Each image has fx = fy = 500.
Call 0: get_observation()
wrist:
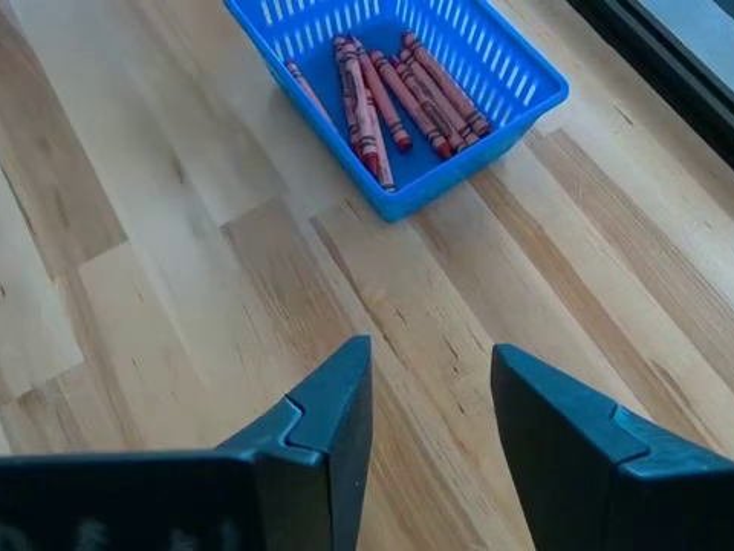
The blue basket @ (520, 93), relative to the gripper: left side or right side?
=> right
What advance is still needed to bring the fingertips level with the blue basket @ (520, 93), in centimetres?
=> 19.1 centimetres
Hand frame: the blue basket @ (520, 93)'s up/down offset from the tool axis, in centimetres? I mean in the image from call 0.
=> up 5.3 centimetres
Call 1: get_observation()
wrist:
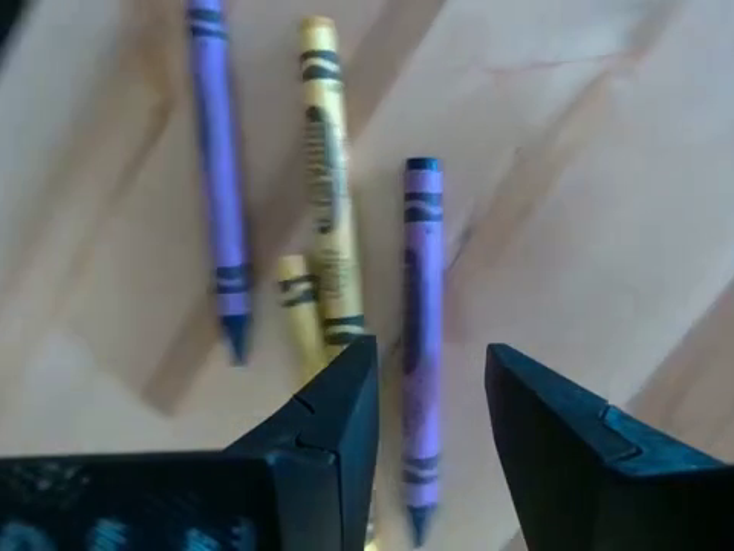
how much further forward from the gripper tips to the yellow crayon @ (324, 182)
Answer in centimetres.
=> 2.1 centimetres
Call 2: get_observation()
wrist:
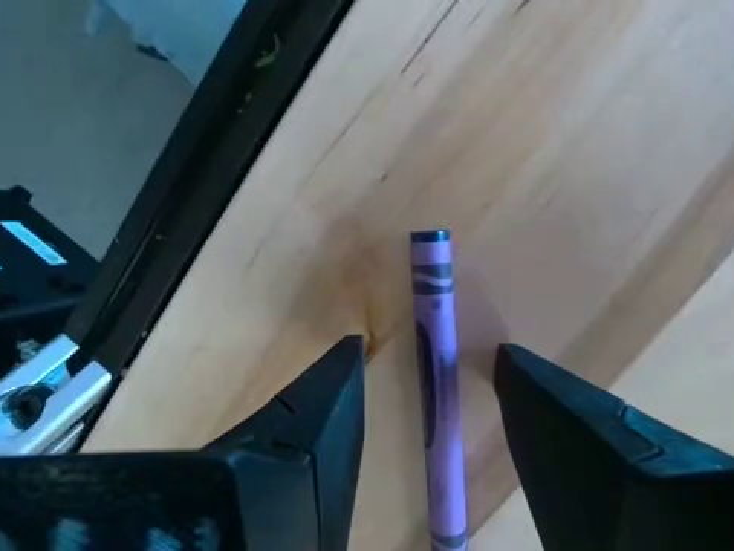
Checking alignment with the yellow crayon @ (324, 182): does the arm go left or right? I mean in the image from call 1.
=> left
